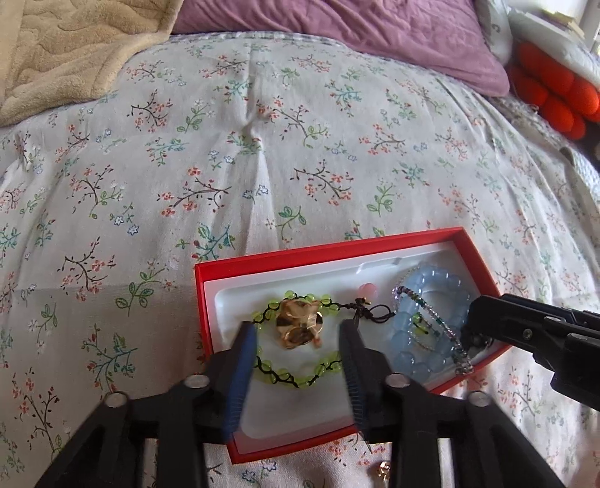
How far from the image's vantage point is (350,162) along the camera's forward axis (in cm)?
26.4

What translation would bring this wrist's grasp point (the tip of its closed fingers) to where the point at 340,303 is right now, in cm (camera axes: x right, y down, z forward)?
(2.3, -0.7, 1.9)

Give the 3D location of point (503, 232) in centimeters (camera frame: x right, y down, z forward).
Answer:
(23.7, -2.4, 25.8)

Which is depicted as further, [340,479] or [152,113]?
[152,113]

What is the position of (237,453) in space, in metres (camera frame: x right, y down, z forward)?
(-0.025, 0.081, 0.088)

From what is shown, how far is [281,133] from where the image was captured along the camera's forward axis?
10.57 inches

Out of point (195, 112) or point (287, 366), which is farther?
point (195, 112)

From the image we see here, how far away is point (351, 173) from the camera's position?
25.5 cm

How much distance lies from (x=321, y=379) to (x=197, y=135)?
25.6 centimetres

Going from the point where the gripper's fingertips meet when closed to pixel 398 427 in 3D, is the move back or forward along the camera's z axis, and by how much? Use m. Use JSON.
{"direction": "back", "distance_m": 0.070}

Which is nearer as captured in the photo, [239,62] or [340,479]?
[340,479]

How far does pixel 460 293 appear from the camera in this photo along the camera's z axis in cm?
16.4

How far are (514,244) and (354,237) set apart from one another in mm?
209

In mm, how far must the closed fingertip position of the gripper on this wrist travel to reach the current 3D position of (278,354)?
19

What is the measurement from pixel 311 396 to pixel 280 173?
7.35 inches

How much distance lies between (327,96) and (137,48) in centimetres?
31.4

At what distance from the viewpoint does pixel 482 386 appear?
0.163 m

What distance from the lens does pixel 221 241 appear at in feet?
0.645

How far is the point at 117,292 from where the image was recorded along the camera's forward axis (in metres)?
0.158

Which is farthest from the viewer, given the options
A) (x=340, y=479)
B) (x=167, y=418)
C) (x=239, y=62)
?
(x=239, y=62)

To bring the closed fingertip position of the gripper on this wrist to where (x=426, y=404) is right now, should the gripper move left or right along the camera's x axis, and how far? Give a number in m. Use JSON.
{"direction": "right", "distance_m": 0.036}

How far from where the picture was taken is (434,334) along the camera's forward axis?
0.493 ft

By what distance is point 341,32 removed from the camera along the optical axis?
1.373ft

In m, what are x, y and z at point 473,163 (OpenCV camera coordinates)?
(0.235, -0.121, 0.307)

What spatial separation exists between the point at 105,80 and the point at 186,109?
15.0 centimetres

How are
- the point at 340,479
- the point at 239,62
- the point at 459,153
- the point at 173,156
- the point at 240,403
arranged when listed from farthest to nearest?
the point at 459,153
the point at 239,62
the point at 173,156
the point at 340,479
the point at 240,403

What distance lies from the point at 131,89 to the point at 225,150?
0.183 metres
